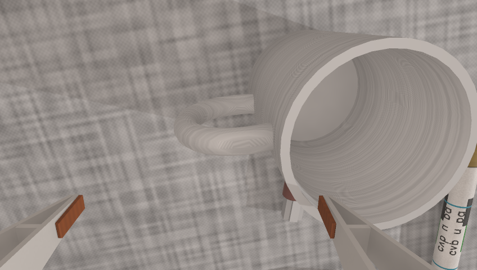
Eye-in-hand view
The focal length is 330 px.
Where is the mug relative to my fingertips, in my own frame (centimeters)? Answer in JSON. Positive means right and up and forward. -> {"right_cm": 7.6, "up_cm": 0.1, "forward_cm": 8.0}
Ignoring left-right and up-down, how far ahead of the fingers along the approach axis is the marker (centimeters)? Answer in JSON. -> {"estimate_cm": 8.3}
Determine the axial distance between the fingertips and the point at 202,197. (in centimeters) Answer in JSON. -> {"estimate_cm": 8.5}
